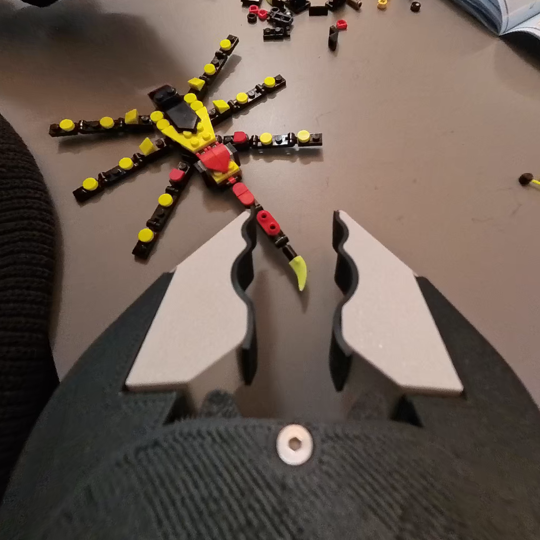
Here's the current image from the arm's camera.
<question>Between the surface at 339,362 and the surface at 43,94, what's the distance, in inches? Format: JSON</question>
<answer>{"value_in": 11.0}</answer>
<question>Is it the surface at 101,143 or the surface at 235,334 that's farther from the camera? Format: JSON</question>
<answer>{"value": "surface at 101,143"}</answer>
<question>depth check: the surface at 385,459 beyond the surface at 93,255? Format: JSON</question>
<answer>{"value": false}</answer>
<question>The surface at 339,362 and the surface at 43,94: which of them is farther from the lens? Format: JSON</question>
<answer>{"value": "surface at 43,94"}</answer>
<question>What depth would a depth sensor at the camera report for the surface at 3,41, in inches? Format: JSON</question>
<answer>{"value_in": 9.5}</answer>
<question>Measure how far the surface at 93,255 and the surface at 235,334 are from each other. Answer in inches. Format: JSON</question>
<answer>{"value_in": 5.7}</answer>
